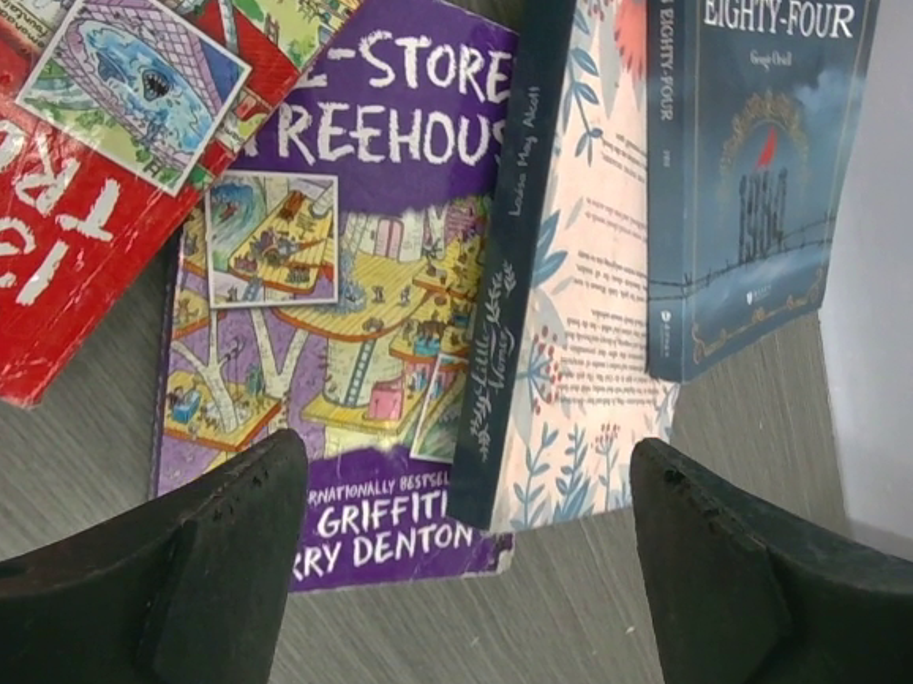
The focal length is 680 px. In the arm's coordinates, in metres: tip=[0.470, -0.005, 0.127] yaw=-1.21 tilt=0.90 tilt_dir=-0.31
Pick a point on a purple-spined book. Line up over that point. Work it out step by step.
Purple-spined book: at (349, 206)
Where the gripper would land: (304, 380)
Error right in the image ~ 0.016 m
Error up in the image ~ 0.053 m
Image right, in the arm's axes = (cos(yaw), sin(yaw)) = (cos(-1.21), sin(-1.21)) = (0.353, -0.936)
Image up, in the arm's axes = (-sin(yaw), cos(yaw)) = (0.936, 0.353)
Move = error right * image right + error up * image up = 0.016 * (0.353, -0.936) + 0.053 * (0.936, 0.353) = (0.055, 0.004) m
Goal = tip + move = (0.470, -0.005) + (0.055, 0.004) = (0.525, -0.001) m
Distance to move = sqrt(0.055**2 + 0.004**2) = 0.055 m
Lined up before the move (within 0.02 m)? 0.055 >= 0.02, so no
